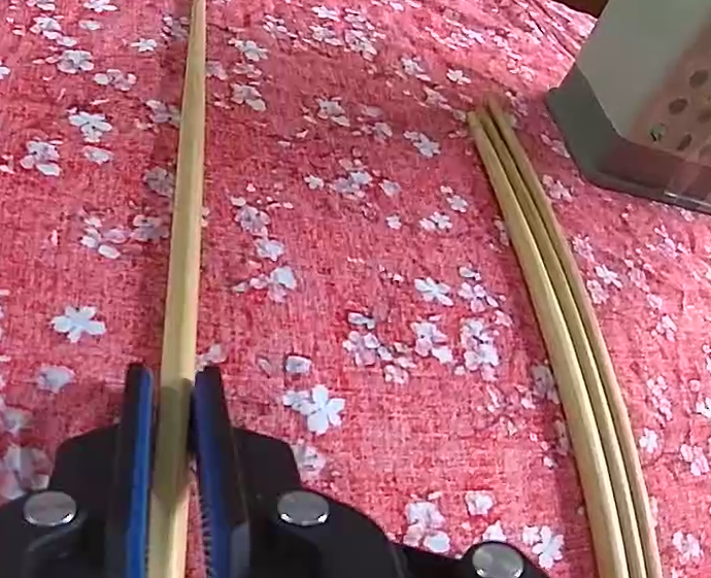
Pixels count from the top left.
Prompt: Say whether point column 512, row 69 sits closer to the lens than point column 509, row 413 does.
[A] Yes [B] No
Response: [B] No

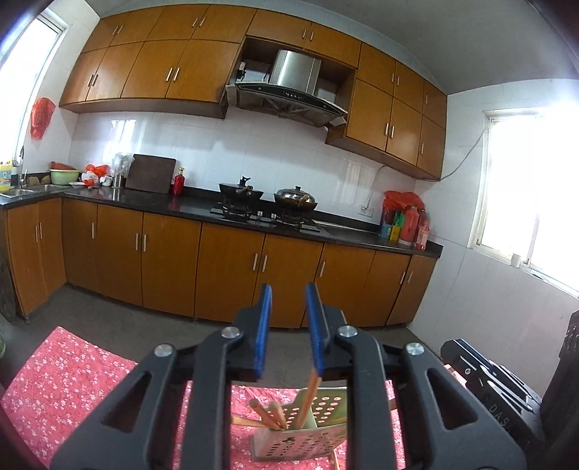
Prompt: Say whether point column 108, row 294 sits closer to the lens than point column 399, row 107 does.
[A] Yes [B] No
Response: [A] Yes

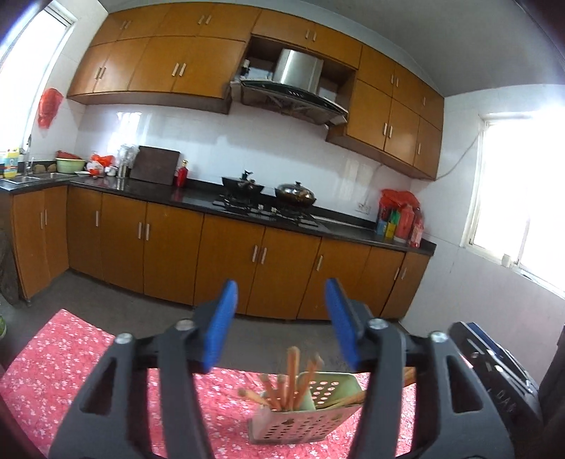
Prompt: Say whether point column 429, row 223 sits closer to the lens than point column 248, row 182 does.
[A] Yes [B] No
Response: [B] No

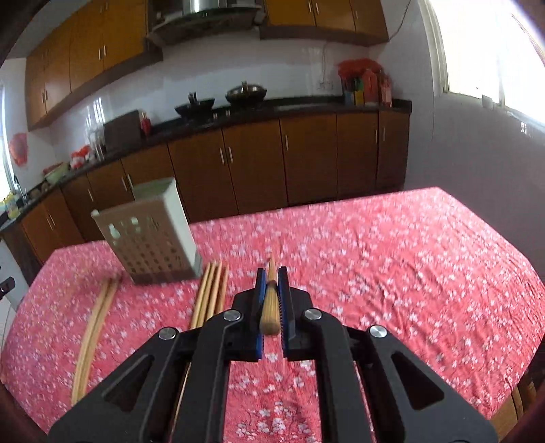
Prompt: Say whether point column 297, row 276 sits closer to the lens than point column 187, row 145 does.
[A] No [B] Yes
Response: [B] Yes

